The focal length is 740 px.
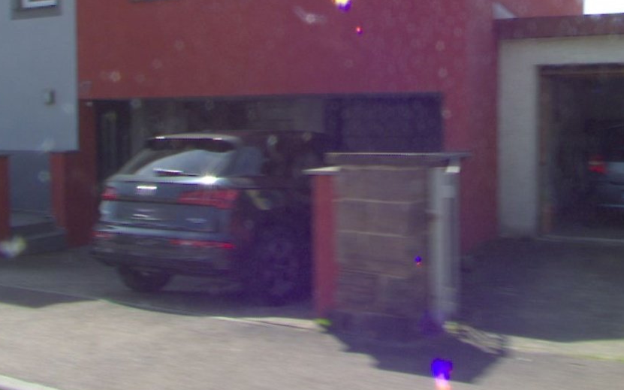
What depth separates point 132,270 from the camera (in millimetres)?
7711

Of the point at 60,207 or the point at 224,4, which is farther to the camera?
the point at 60,207

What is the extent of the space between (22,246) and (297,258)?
16.8 feet

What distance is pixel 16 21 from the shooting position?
39.4ft

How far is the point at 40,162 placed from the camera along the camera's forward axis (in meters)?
11.9

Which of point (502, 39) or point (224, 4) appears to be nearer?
point (502, 39)

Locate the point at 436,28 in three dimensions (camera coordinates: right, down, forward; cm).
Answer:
(140, -179, 809)

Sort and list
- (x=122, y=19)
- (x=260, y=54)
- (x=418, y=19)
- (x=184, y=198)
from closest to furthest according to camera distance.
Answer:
(x=184, y=198) → (x=418, y=19) → (x=260, y=54) → (x=122, y=19)

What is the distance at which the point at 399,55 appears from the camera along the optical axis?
840cm

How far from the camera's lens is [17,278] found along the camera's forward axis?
8314mm

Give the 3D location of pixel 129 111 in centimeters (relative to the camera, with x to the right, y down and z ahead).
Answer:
(-300, -134, 1250)

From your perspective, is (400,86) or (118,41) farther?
(118,41)

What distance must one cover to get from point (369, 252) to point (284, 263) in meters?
2.11

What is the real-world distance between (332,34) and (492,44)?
1958 mm

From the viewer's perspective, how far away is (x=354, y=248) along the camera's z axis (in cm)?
528

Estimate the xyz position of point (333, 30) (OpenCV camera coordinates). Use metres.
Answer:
(0.26, -1.91, 8.83)

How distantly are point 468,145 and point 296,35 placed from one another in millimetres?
2614

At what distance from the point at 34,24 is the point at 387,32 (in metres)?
6.19

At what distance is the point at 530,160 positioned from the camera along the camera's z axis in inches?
356

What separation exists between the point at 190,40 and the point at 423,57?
11.4 feet

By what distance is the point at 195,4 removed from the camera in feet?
32.8

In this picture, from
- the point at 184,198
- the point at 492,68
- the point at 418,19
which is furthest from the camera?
the point at 492,68

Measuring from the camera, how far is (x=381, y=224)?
517 cm
